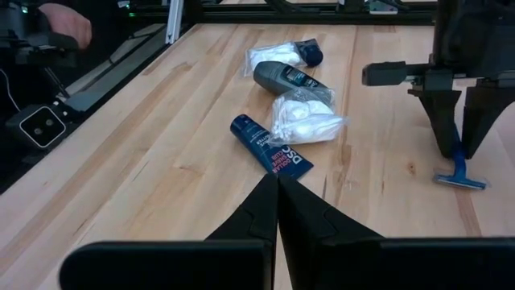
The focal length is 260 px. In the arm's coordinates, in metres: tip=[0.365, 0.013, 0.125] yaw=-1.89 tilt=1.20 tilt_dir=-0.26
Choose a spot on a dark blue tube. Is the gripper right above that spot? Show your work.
Dark blue tube: pixel (269, 149)
Spot straight below the gripper: below the image
Offset right in the image ≈ -0.012 m
Offset up in the image ≈ 0.140 m
Image right, in the arm's axes = (cos(yaw), sin(yaw)) = (cos(-1.89), sin(-1.89)) = (-0.314, -0.949)
Image up, in the arm's axes = (-sin(yaw), cos(yaw)) = (0.949, -0.314)
Move = offset right × image right + offset up × image up = -0.012 × (-0.314, -0.949) + 0.140 × (0.949, -0.314) = (0.137, -0.033) m
Goal = tip + move = (0.365, 0.013) + (0.137, -0.033) = (0.502, -0.020) m
Length of the move = √(0.137² + (-0.033)²) = 0.141 m
Lined up (within 0.02 m)? 0.141 ≥ 0.02, so no
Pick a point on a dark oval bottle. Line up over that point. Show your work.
Dark oval bottle: pixel (282, 76)
Spot straight below the gripper: below the image
Offset right in the image ≈ 0.011 m
Offset up in the image ≈ 0.256 m
Image right, in the arm's axes = (cos(yaw), sin(yaw)) = (cos(-1.89), sin(-1.89)) = (-0.314, -0.949)
Image up, in the arm's axes = (-sin(yaw), cos(yaw)) = (0.949, -0.314)
Move = offset right × image right + offset up × image up = 0.011 × (-0.314, -0.949) + 0.256 × (0.949, -0.314) = (0.239, -0.091) m
Goal = tip + move = (0.365, 0.013) + (0.239, -0.091) = (0.604, -0.078) m
Length of the move = √(0.239² + (-0.091)²) = 0.256 m
Lined up already (within 0.02 m)? 0.256 ≥ 0.02, so no
